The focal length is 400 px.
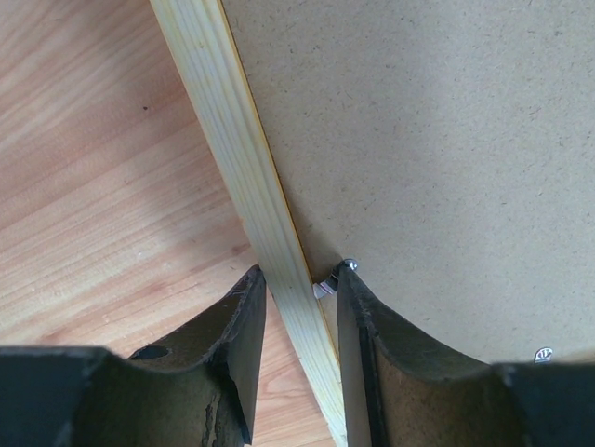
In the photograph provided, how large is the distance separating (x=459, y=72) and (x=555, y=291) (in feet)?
0.362

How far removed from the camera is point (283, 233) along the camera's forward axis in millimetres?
147

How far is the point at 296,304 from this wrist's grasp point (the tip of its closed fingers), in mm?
22

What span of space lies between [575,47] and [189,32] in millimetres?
112

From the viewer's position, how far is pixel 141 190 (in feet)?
0.454

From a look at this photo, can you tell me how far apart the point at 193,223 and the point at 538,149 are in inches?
4.84

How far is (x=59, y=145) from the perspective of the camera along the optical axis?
0.420 feet

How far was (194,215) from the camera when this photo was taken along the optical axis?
145 mm

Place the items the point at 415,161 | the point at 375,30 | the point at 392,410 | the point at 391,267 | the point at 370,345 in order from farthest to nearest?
1. the point at 391,267
2. the point at 415,161
3. the point at 375,30
4. the point at 370,345
5. the point at 392,410

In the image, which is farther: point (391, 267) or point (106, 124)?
point (391, 267)

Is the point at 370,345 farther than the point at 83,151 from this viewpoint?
No

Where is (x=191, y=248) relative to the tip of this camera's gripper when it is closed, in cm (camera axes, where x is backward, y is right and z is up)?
(-0.3, -4.2, 1.0)

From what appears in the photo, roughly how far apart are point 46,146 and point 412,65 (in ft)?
0.380

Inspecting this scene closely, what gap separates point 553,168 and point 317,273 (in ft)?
0.308

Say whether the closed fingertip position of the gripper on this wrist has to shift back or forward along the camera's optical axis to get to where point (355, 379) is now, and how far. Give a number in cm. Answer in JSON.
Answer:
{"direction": "back", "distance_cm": 6.1}

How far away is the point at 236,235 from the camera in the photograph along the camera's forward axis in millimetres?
151

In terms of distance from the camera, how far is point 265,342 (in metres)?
0.183

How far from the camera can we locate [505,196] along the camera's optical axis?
145mm

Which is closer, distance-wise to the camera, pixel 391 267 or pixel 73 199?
pixel 73 199

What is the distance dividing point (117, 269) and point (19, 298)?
0.043 m

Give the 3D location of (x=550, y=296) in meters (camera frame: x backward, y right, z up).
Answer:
(-0.172, 0.111, -0.032)

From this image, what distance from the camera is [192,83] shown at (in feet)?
0.383

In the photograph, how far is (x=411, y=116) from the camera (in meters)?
0.127

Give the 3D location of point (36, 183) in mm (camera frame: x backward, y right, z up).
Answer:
(-134, -87, 13)

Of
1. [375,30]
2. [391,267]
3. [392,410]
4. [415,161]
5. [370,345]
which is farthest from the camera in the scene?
[391,267]

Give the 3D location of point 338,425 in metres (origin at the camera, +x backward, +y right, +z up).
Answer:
(-0.205, 0.021, -0.104)

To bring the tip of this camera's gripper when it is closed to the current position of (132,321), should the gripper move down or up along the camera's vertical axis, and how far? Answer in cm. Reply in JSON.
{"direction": "down", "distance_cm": 2.3}
